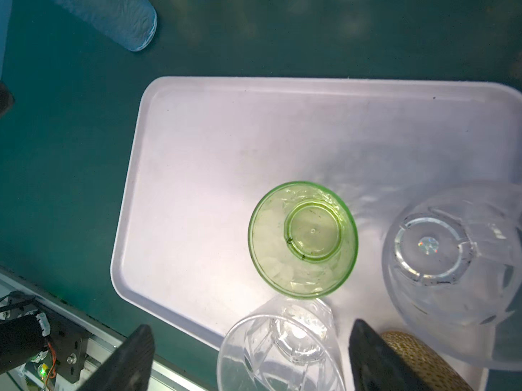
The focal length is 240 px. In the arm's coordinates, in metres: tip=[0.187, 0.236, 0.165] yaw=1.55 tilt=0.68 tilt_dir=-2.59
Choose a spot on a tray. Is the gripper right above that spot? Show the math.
Tray: pixel (386, 140)
Going straight down, the gripper lands at: (288, 285)
Gap right in the image ≈ 0.072 m
Gap up in the image ≈ 0.108 m
Image right, in the arm's axes = (cos(yaw), sin(yaw)) = (cos(1.55), sin(1.55)) = (0.021, 1.000)
Image up, in the arm's axes = (-sin(yaw), cos(yaw)) = (-1.000, 0.021)
Move = gap right * image right + gap up * image up = 0.072 * (0.021, 1.000) + 0.108 * (-1.000, 0.021) = (-0.106, 0.074) m
Target = tip + move = (0.187, 0.236) + (-0.106, 0.074) = (0.081, 0.310) m
Length of the move = sqrt((-0.106)^2 + 0.074^2) = 0.129 m
Lined up (within 0.02 m)? 0.129 >= 0.02, so no
